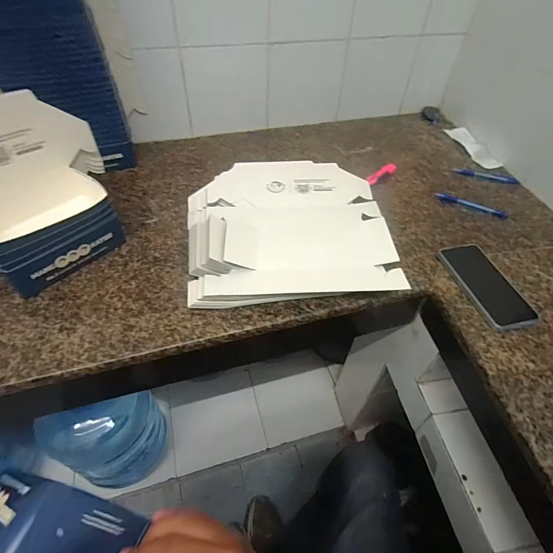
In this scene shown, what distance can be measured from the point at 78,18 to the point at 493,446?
921 mm

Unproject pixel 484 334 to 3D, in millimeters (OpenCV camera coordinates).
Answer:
(305, 85, 504)

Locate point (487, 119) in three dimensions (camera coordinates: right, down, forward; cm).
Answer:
(53.3, -39.7, 86.6)

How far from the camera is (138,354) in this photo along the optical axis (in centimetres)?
47.3

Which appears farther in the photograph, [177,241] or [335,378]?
[335,378]

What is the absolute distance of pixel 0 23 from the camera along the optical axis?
51.9cm

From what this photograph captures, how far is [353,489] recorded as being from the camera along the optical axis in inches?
24.01

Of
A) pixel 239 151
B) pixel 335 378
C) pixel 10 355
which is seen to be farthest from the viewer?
pixel 335 378

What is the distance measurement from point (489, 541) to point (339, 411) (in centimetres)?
71.6

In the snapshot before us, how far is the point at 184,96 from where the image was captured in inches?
32.06

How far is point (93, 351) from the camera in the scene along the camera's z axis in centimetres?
47.1

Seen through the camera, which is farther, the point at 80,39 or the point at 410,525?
the point at 410,525

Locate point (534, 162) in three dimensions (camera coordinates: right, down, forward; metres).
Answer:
(0.570, -0.252, 0.760)

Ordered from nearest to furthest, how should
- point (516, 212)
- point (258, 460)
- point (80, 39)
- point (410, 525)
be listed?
point (80, 39) < point (516, 212) < point (410, 525) < point (258, 460)

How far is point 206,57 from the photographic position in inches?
30.45

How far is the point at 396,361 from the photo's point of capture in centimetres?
74.8

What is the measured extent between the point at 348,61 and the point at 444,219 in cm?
49.2

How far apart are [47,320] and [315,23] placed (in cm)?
82.0

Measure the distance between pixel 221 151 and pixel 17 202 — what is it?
0.45 m

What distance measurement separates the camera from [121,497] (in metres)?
1.02

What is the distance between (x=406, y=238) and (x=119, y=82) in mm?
679

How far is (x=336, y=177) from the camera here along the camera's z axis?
0.70 m

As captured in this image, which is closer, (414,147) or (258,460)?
(414,147)
